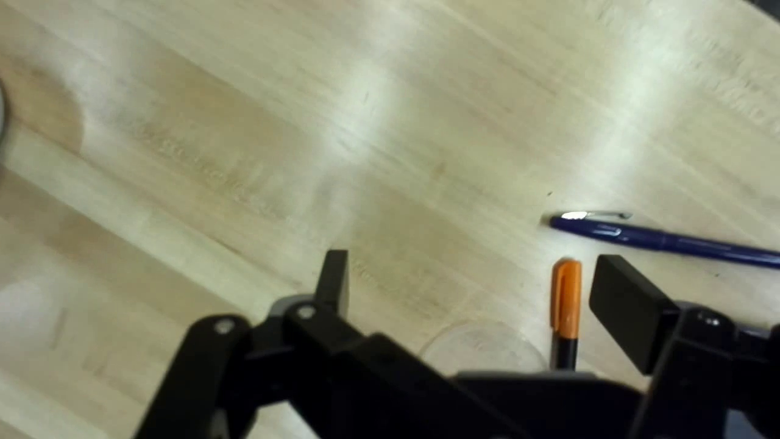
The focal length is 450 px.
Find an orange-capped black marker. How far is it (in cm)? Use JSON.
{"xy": [568, 299], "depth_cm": 25.1}
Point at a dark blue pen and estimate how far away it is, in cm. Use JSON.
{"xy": [665, 240], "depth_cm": 23.9}
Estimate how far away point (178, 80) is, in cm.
24.7
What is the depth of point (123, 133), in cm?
25.1
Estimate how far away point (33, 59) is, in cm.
25.0
